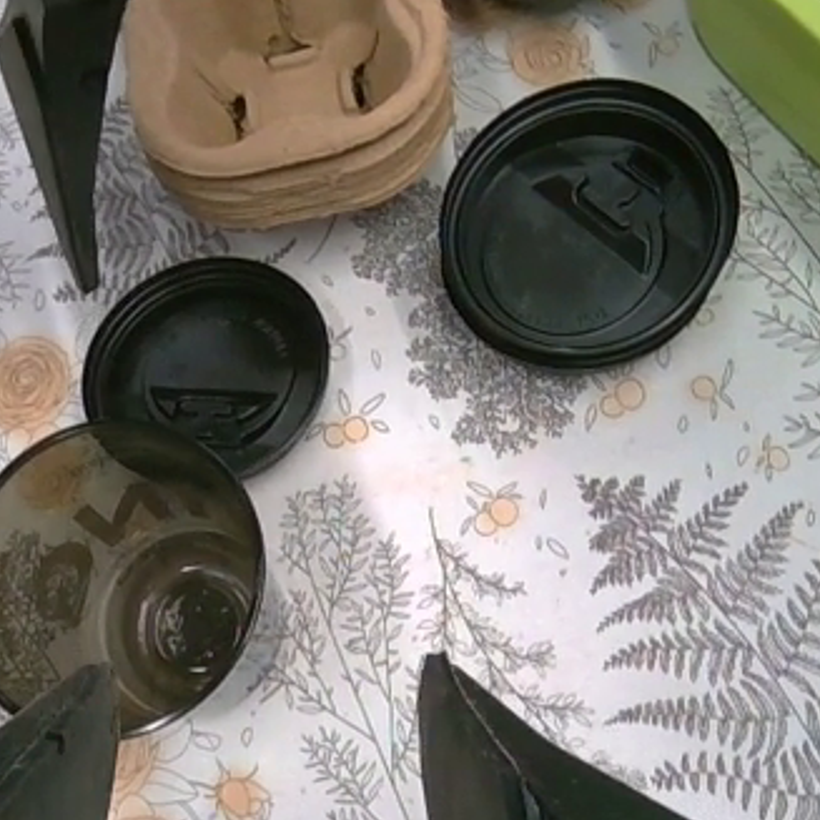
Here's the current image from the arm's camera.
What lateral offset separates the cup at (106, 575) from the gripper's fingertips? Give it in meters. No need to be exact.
About 0.06m left.
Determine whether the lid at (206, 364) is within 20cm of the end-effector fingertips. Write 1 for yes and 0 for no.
0
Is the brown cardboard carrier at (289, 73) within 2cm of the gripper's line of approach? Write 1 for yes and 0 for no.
0
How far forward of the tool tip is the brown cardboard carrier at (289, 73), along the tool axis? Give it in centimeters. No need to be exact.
Estimated 29cm.
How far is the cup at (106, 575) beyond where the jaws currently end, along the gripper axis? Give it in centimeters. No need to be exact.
Something like 14cm.
